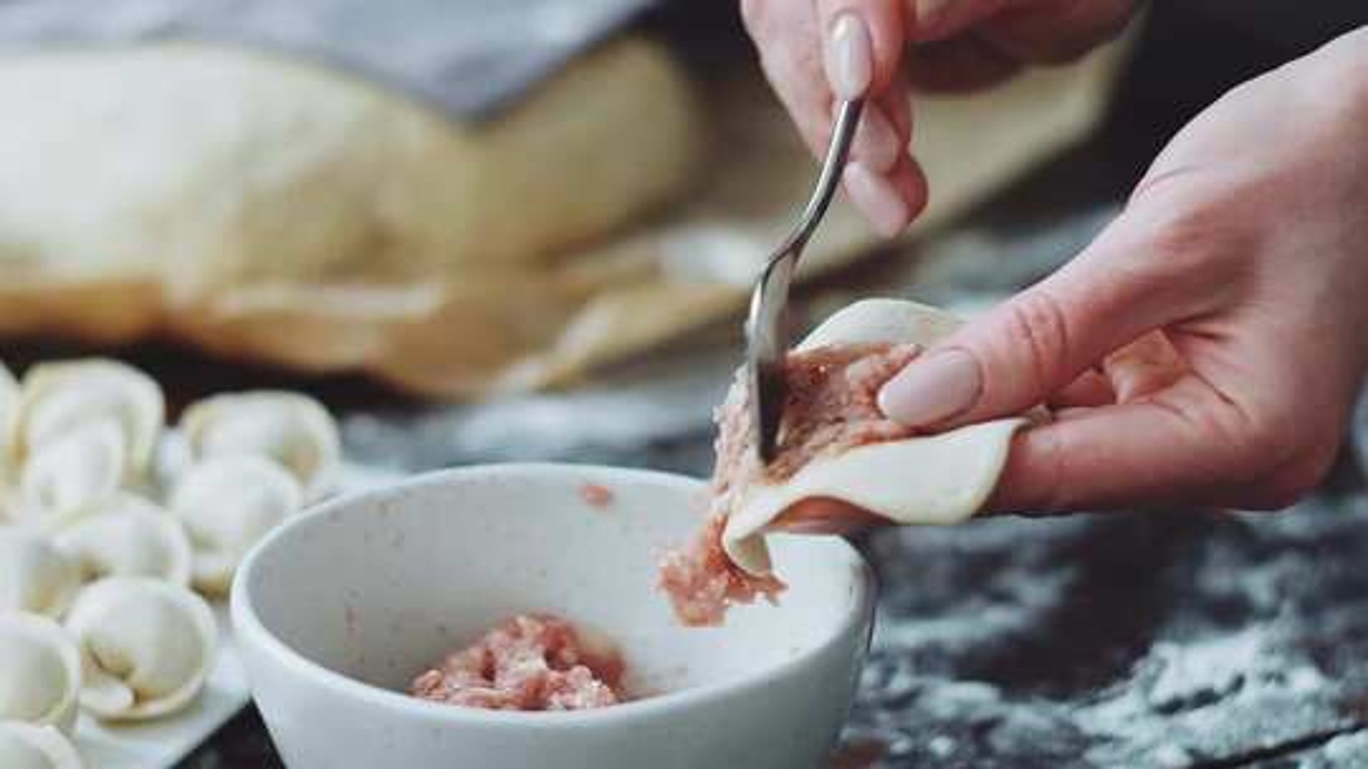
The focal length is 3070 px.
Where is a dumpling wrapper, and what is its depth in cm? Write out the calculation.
Location: (888, 464)
Opposite edges: (742, 567), (959, 322)
Size in the image = √((959 − 742)² + (567 − 322)²) = 327 px
Real size ≈ 5.6 cm
Depth = focal length × real size ÷ size in the image = 3070 × 5.6 ÷ 327 = 52.6 cm
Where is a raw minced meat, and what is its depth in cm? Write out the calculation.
Location: (802, 438)
Opposite edges: (673, 605), (868, 345)
Size in the image = √((868 − 673)² + (605 − 345)²) = 325 px
Real size ≈ 5.9 cm
Depth = focal length × real size ÷ size in the image = 3070 × 5.9 ÷ 325 = 55.7 cm
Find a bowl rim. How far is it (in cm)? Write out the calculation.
Location: (524, 717)
Opposite edges: (231, 600), (868, 631)
Size in the image = √((868 − 231)² + (631 − 600)²) = 638 px
Real size ≈ 11.1 cm
Depth = focal length × real size ÷ size in the image = 3070 × 11.1 ÷ 638 = 53.4 cm
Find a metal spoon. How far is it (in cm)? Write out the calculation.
Location: (777, 294)
Opposite edges: (762, 461), (845, 102)
Size in the image = √((845 − 762)² + (461 − 102)²) = 368 px
Real size ≈ 6.6 cm
Depth = focal length × real size ÷ size in the image = 3070 × 6.6 ÷ 368 = 55.1 cm
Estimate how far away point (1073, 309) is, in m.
0.542
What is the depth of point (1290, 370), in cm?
55.8
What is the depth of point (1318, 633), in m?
0.677
